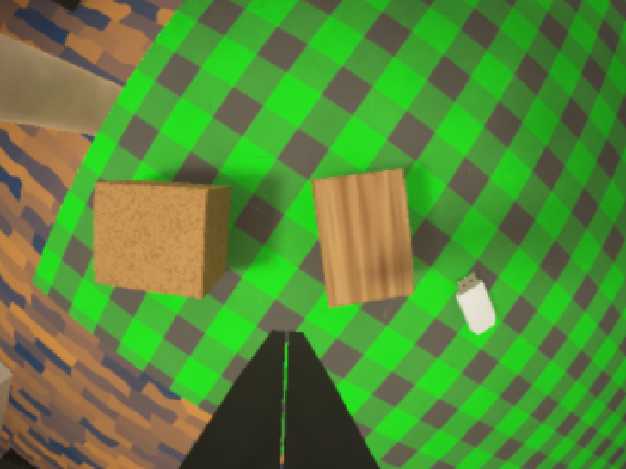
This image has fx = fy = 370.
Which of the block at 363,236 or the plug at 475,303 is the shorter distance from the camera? block
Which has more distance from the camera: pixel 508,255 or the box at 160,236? pixel 508,255
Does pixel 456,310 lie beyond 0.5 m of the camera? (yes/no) no
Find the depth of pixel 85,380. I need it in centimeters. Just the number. 97.8
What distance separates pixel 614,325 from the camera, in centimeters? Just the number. 24.3
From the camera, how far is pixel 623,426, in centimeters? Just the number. 26.5
